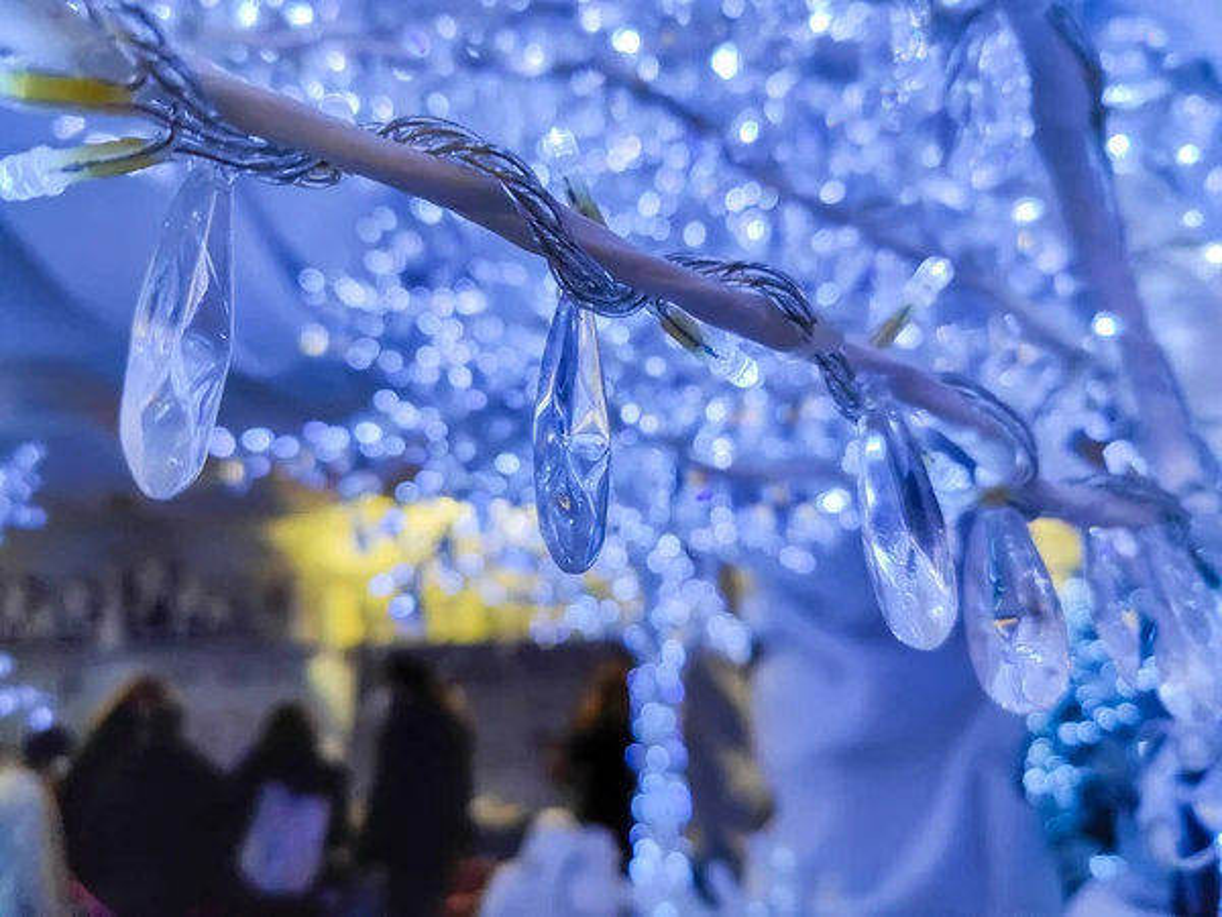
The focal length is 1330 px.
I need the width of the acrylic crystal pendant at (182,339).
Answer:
0.6 inches.
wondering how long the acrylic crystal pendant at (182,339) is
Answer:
2.1 inches.
